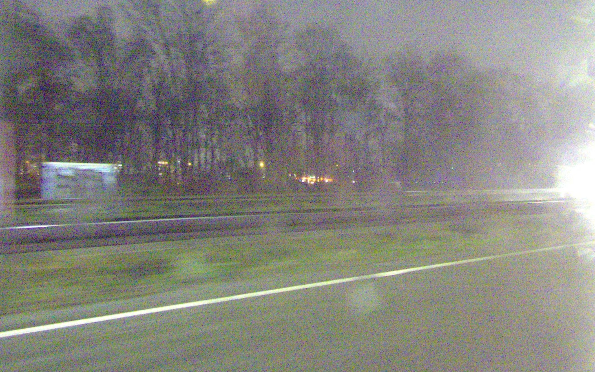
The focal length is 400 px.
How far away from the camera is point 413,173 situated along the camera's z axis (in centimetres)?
3020

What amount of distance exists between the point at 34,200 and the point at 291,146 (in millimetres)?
13928

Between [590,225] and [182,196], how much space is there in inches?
537

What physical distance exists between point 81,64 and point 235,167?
39.1ft

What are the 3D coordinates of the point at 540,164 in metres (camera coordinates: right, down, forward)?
(22.13, -1.88, 36.14)

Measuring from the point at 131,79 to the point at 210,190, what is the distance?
1253cm

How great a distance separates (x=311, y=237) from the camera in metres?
7.38

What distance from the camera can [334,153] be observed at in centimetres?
4346

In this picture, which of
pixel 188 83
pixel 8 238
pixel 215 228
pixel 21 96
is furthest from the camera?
pixel 188 83

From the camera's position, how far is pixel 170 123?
1155 inches

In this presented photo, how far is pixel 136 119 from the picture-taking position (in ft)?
95.4

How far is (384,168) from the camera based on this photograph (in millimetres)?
27912

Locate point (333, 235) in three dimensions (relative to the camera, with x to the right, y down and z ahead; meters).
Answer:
(0.69, 0.91, 7.75)

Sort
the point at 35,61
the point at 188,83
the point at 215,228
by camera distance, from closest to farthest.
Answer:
the point at 215,228, the point at 35,61, the point at 188,83

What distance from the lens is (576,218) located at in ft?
36.8

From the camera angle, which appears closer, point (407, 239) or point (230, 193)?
point (407, 239)

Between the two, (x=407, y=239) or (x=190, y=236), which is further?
(x=407, y=239)

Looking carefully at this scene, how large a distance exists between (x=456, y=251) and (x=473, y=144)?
1075 inches

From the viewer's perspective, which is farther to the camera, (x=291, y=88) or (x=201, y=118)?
(x=201, y=118)

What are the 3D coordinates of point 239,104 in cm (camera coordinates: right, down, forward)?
(-349, -475, 2412)

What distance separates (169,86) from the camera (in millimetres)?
33319

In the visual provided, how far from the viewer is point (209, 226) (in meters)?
6.08

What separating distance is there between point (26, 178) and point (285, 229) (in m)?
14.6
